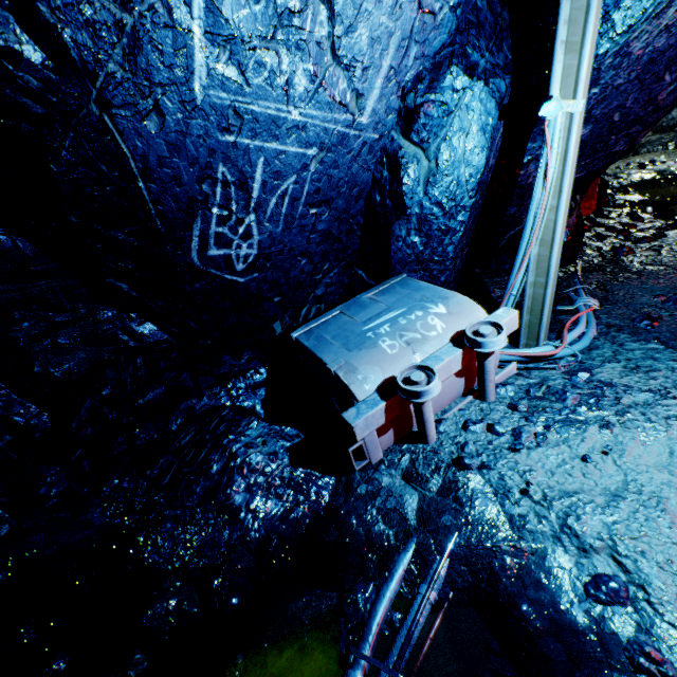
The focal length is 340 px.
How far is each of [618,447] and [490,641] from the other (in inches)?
54.8

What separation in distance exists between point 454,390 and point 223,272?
2.15 metres

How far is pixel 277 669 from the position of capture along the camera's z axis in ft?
5.25

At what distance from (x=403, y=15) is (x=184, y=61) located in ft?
4.65

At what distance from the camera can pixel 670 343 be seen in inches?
113

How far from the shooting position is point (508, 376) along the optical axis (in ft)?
9.69

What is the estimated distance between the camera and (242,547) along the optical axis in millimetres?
2082

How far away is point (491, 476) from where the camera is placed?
2137 millimetres

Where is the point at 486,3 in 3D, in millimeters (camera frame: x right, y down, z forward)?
(1058, -2401, 2428)

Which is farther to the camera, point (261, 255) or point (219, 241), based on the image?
point (261, 255)

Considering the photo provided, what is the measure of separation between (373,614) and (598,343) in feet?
9.60

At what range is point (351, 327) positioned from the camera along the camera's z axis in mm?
2893

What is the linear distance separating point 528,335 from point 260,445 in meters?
2.59

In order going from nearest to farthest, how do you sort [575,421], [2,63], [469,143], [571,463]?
[2,63] → [571,463] → [575,421] → [469,143]

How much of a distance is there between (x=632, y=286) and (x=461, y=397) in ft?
9.59

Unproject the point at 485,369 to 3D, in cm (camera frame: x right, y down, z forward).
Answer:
(110, 23, 253)

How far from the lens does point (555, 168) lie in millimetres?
2479

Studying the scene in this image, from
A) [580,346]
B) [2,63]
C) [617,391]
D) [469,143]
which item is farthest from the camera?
[580,346]

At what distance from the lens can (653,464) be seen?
1.97m

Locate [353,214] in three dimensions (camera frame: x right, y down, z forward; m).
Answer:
(0.14, -1.17, 3.18)

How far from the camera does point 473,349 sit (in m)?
2.39

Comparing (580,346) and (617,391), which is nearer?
(617,391)

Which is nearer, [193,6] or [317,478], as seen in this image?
[193,6]
